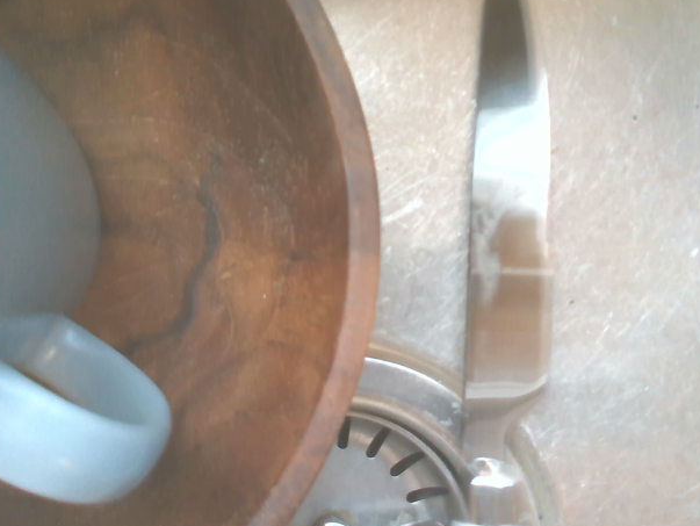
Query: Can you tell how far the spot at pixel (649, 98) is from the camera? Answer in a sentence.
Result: The depth is 17.1cm.
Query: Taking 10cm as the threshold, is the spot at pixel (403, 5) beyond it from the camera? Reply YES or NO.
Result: YES
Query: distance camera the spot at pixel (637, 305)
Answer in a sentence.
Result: It's roughly 17.2cm from the lens.
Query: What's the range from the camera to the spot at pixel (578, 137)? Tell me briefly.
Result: Depth: 17.1cm.
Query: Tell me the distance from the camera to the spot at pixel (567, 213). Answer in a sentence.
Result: The spot at pixel (567, 213) sits about 17.2cm away.
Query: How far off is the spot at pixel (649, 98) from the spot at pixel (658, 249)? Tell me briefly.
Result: Close to 3.6cm.
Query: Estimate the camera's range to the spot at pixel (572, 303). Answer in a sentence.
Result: That's 17.2cm.
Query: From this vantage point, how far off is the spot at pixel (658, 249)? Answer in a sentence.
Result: It's roughly 17.2cm from the lens.
